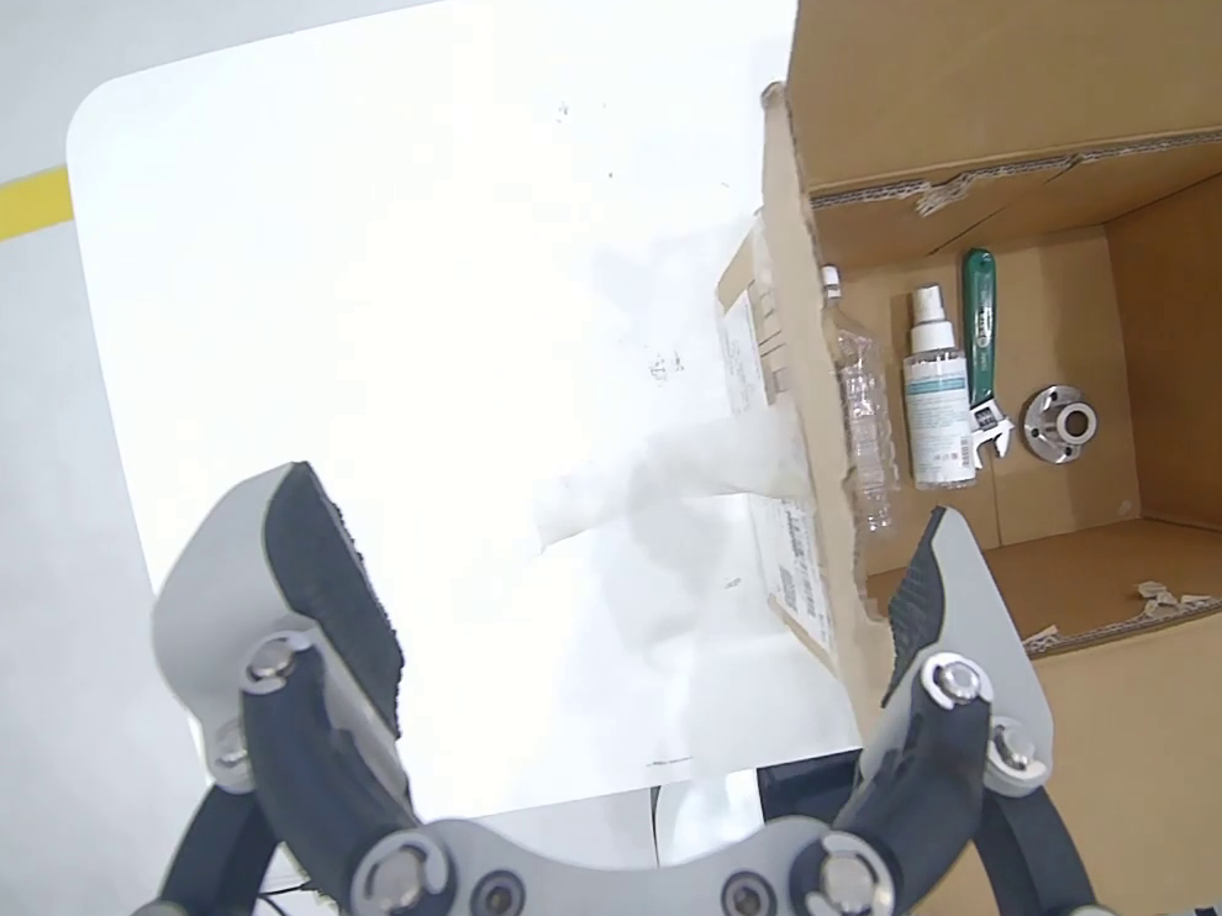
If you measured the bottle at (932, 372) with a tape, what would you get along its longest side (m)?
0.130 m

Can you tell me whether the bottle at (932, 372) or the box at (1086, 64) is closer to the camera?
The box

